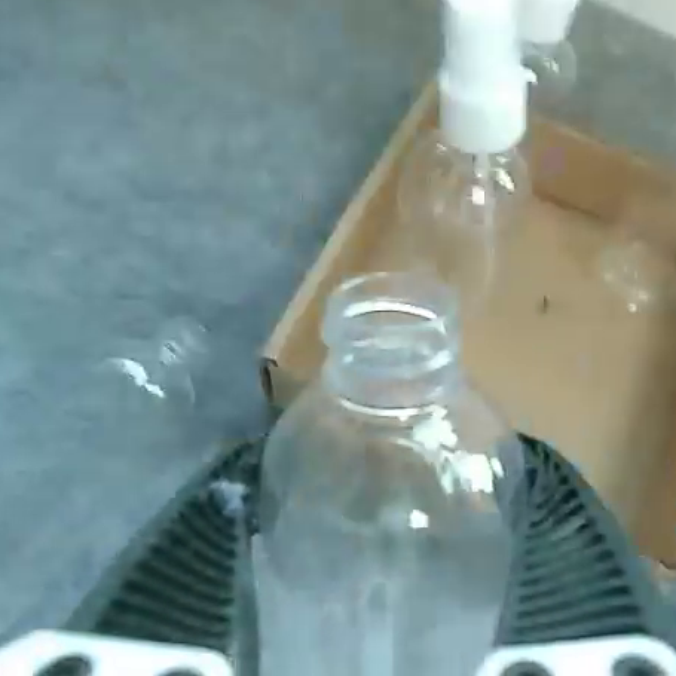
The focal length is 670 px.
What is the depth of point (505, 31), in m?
0.157
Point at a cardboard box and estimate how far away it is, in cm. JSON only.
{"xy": [635, 394], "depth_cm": 27.3}
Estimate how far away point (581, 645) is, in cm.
7.1
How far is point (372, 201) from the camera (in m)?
0.257
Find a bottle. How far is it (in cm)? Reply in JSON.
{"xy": [391, 543], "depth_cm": 9.5}
